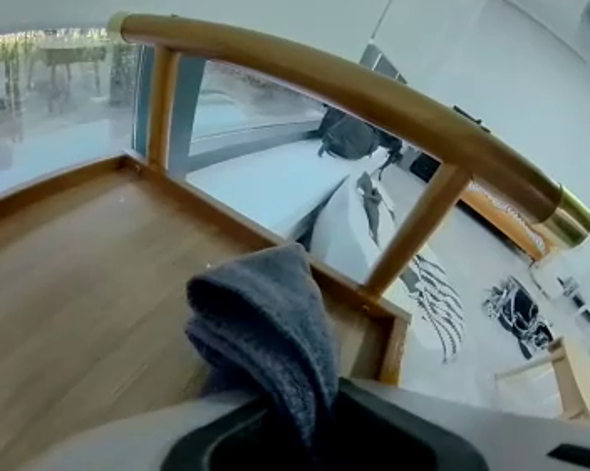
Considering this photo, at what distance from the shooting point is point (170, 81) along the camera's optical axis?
19.0cm

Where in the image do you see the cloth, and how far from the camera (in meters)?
(269, 324), 0.091 meters

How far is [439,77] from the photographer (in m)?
2.375

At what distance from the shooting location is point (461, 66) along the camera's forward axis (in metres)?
2.198

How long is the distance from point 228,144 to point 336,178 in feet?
1.557

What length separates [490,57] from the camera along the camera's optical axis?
2026mm

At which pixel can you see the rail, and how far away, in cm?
(349,91), 12.7 cm

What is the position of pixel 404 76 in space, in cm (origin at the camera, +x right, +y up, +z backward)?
(91.7, 139.3, -188.4)

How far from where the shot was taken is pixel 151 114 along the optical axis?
0.673 ft

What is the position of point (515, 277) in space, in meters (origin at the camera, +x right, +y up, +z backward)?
(2.351, -0.417, -2.119)

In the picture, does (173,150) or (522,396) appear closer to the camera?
(173,150)

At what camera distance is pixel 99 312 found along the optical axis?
0.121 m

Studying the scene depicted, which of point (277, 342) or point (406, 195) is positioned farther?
point (406, 195)

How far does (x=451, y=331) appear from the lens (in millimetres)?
927

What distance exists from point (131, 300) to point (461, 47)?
347.1 centimetres

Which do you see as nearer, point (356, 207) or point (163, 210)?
point (163, 210)

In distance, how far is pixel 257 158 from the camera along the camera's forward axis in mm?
947

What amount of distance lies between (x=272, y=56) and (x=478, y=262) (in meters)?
2.530

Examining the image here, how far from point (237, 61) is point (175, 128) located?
45.3cm
